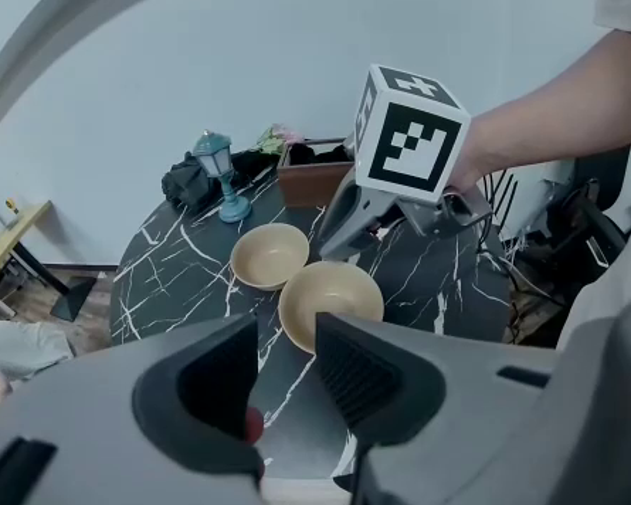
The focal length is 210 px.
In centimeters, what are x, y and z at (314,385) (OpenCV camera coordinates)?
(0.2, 15.4, 23.8)

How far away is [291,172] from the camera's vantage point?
0.38 meters

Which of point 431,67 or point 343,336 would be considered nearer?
point 343,336

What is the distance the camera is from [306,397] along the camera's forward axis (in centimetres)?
22.9

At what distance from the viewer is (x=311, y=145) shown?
44.6 centimetres

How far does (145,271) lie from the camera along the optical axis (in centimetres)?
35.3

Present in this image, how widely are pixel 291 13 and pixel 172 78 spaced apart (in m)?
0.43

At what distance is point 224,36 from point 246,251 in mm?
629

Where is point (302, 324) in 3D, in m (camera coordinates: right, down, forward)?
(-0.015, 0.091, 0.270)

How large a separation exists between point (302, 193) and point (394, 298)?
0.830 feet

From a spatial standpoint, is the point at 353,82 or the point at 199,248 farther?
the point at 353,82

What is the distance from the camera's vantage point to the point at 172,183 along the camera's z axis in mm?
441

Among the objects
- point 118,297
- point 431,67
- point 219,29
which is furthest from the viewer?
point 431,67

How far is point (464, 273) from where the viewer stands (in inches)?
12.16

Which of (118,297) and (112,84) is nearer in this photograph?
(118,297)

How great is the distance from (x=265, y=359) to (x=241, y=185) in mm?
427

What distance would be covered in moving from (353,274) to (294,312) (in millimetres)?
88

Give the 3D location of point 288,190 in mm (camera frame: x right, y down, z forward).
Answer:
(-52, -122, 408)

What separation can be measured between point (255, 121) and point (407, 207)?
65.3cm

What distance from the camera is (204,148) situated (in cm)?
30.5

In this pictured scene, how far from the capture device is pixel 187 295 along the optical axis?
0.32m

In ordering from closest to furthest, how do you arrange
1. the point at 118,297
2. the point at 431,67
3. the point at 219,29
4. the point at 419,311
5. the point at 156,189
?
1. the point at 419,311
2. the point at 118,297
3. the point at 219,29
4. the point at 431,67
5. the point at 156,189

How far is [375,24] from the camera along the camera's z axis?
40.3cm
